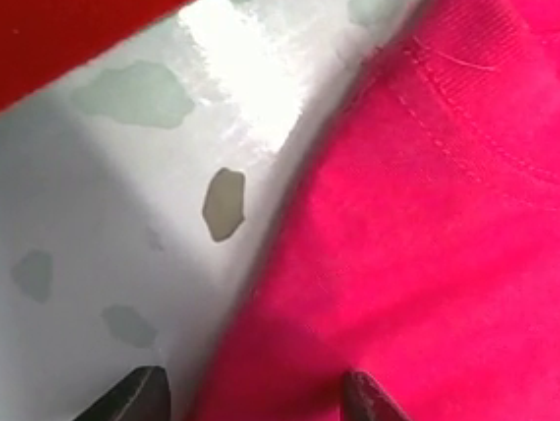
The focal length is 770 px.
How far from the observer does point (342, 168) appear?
145 mm

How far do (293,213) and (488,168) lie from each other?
40 mm

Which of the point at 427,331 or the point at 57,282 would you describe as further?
the point at 427,331

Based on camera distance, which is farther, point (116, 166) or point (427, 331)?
point (427, 331)

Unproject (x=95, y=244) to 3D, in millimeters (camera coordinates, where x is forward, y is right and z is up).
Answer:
(139, -33, -6)

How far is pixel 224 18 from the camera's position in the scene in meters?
0.14

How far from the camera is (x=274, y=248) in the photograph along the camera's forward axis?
14.8cm

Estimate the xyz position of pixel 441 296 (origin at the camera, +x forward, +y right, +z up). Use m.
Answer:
(0.158, 0.033, -0.018)

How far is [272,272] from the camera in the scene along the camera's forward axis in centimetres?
14.8

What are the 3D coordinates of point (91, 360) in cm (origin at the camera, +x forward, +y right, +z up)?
(14.4, -3.6, -2.9)

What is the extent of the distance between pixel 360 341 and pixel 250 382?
0.02 m

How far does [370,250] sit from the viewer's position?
14.9cm

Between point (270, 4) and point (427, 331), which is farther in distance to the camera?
point (427, 331)

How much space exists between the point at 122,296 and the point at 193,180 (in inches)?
1.00

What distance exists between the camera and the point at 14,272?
13.5 cm

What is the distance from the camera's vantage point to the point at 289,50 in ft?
0.46

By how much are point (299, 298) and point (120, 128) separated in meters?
0.05

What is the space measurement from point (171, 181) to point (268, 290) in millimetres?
28

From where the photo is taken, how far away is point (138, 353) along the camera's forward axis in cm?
14.7

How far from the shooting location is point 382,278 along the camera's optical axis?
15.2 cm

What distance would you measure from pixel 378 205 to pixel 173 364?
5.1cm
